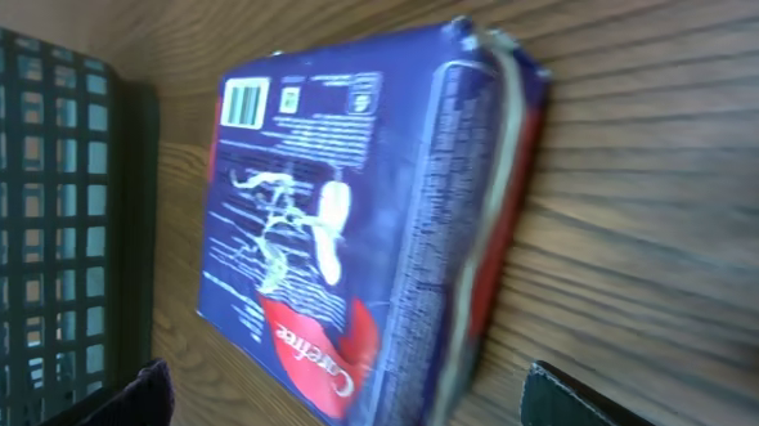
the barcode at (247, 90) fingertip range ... 11.5 centimeters.
